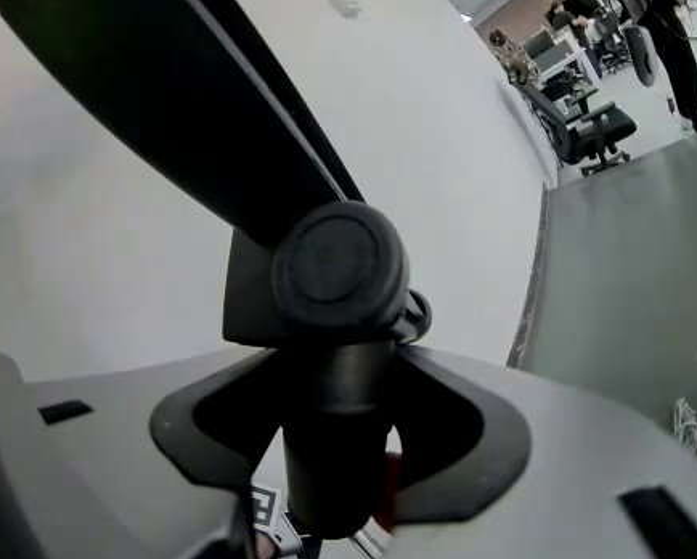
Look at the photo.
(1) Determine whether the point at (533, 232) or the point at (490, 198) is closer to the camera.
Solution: point at (490, 198)
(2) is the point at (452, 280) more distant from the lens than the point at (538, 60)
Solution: No
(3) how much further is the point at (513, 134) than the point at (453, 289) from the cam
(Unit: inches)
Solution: 19.5
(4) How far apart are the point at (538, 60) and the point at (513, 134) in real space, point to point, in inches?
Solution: 118.9
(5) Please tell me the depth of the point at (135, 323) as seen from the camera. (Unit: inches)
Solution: 10.4
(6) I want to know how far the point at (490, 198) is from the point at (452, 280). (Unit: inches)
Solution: 16.6
